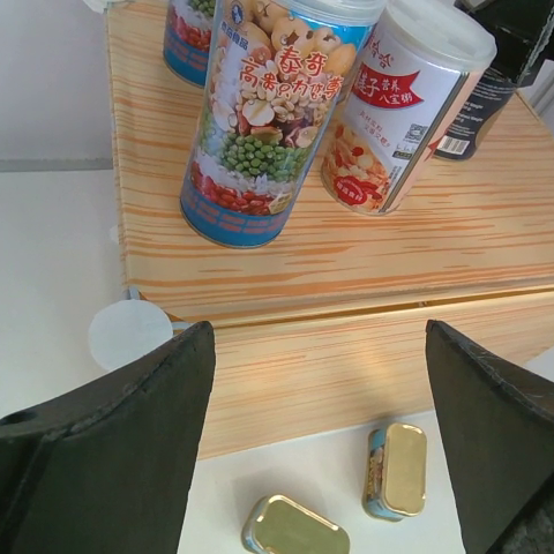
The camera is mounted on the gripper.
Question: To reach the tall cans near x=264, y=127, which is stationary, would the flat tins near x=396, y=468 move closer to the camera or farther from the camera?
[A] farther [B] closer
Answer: [B] closer

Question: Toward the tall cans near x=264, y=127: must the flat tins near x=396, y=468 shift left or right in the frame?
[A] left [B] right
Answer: [A] left

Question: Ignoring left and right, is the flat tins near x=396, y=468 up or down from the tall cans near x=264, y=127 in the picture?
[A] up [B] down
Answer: [B] down

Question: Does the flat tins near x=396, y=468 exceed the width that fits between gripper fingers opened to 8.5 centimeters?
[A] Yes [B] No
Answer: [B] No

